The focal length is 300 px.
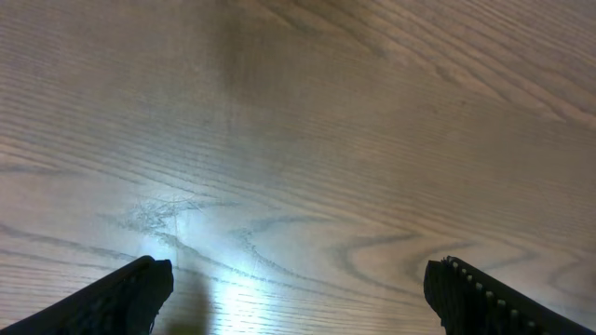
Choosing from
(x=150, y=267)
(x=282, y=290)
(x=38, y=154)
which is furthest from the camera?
(x=282, y=290)

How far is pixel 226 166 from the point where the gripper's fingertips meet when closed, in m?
0.22

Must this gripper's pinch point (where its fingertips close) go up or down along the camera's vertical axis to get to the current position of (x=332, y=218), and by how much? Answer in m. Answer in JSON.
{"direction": "down", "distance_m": 0.022}

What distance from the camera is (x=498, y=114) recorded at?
36.5 centimetres

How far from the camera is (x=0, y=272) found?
0.880 feet

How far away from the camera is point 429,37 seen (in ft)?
1.07

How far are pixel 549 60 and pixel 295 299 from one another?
16.60 inches

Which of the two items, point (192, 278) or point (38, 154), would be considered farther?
point (192, 278)

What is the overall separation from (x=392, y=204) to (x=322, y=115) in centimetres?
13.2

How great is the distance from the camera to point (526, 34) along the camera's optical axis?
0.36 metres

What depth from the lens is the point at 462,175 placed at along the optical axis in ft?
1.20

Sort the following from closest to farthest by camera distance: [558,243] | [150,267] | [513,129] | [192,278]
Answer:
[150,267] < [192,278] < [513,129] < [558,243]

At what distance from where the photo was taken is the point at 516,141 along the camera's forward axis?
14.87 inches

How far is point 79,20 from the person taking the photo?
0.824 feet

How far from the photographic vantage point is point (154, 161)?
0.28 meters

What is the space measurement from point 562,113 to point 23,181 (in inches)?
23.65

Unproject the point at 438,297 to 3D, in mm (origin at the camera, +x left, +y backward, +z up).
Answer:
(-46, -101, -44)

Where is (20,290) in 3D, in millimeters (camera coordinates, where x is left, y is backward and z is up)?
(256, -274, -113)

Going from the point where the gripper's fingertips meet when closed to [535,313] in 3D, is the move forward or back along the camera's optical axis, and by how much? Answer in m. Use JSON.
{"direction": "back", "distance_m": 0.033}

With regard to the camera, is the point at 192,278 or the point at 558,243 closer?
the point at 192,278

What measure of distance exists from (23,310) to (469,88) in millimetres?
510

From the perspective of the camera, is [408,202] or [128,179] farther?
[408,202]

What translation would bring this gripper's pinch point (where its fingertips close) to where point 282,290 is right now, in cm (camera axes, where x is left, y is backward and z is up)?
(1.9, -24.0, -10.3)

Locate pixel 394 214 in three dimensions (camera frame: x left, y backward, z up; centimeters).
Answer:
(-11.0, -35.3, -5.5)

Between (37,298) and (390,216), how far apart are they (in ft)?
1.19

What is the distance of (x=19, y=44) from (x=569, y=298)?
0.73m

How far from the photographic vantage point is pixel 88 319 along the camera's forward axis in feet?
0.22
